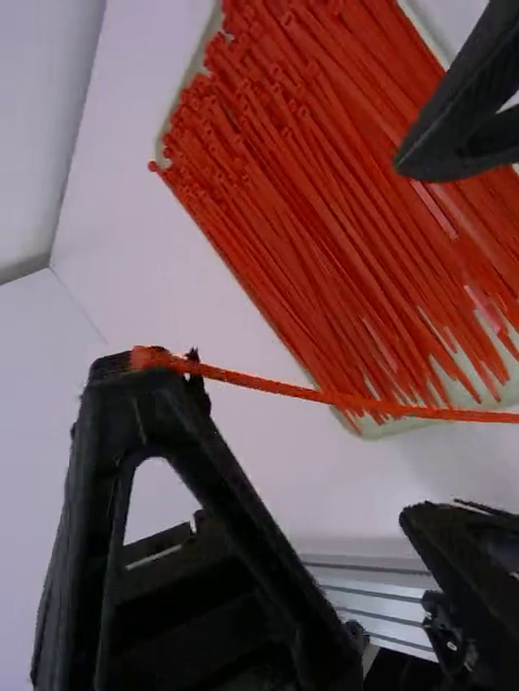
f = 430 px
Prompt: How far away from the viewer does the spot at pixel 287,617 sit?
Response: Around 8.1 cm.

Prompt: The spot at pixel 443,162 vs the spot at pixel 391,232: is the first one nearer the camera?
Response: Yep.

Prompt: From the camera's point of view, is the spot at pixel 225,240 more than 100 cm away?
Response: Nope.

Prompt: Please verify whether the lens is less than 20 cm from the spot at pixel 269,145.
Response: Nope.

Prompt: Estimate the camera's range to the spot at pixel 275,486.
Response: Around 62.1 cm.

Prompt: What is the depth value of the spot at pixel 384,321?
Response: Around 35.7 cm.

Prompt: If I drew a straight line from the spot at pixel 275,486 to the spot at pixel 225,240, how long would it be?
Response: Around 37.3 cm.

